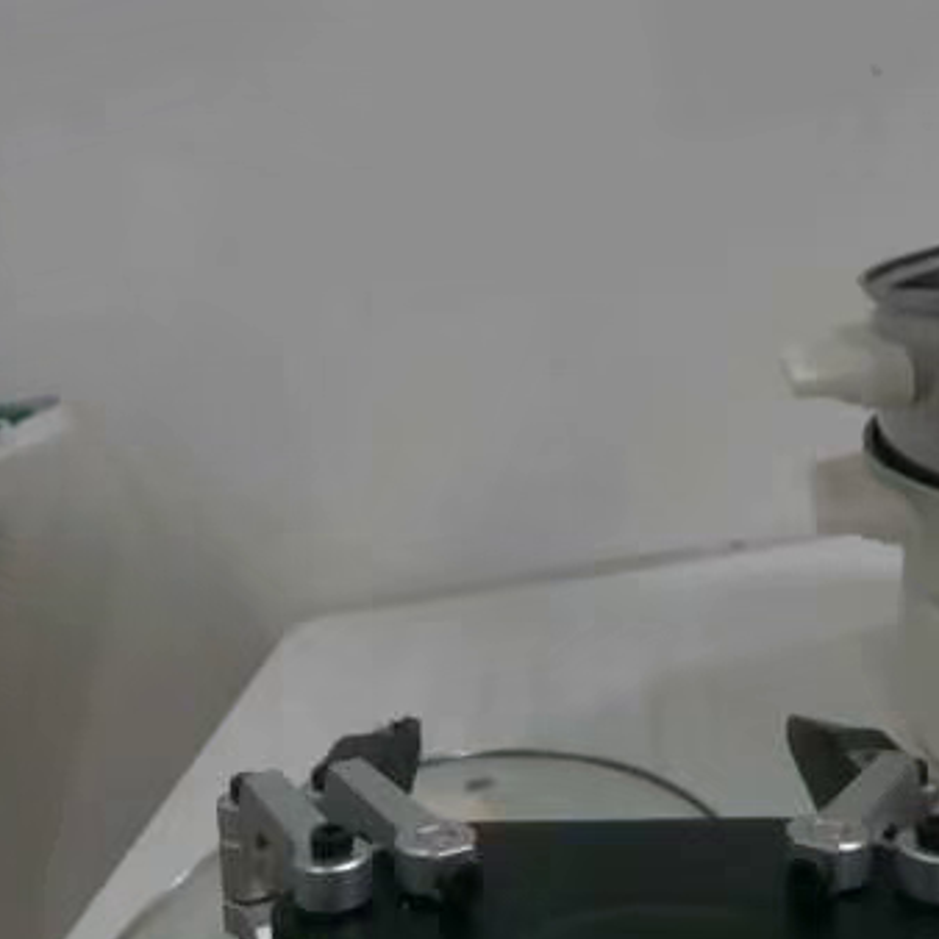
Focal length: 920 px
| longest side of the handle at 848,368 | 5.1 centimeters |
